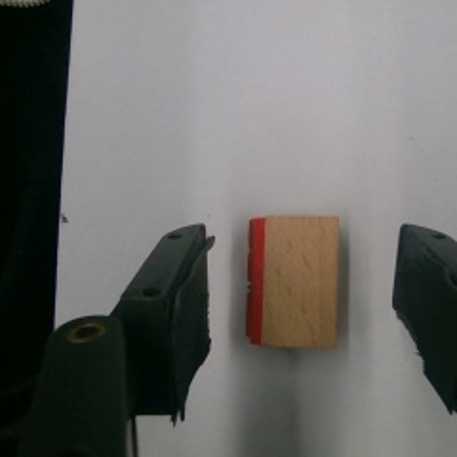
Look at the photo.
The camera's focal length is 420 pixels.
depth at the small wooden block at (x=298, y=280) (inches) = 4.5
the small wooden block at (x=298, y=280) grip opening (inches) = 1.0
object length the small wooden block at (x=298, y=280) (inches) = 1.4
